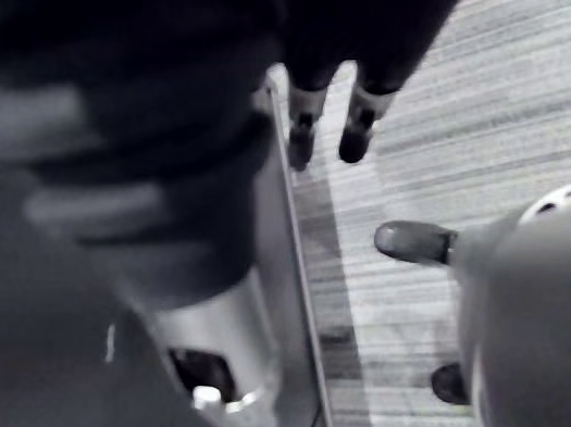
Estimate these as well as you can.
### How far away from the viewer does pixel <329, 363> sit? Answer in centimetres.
60.7 centimetres.

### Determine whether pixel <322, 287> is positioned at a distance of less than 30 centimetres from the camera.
No.

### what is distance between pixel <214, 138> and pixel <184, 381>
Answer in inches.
2.0 inches.

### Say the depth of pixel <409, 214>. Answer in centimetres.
56.0 centimetres.

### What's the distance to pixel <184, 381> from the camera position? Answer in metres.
0.066 metres.

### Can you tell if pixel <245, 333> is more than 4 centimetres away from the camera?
Yes.

